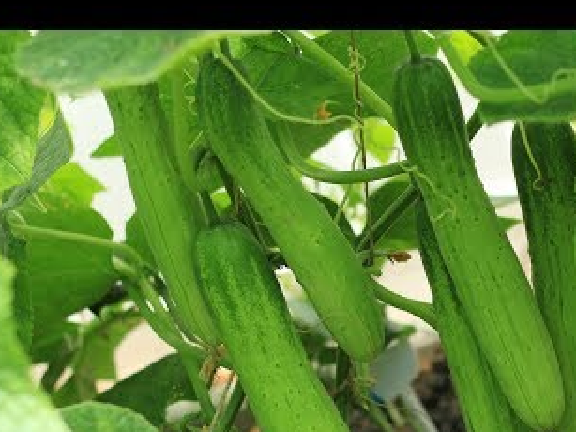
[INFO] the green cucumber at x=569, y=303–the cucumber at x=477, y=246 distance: 6.4 centimeters
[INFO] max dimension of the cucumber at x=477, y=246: 16.8 centimeters
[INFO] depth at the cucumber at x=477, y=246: 88.2 centimeters
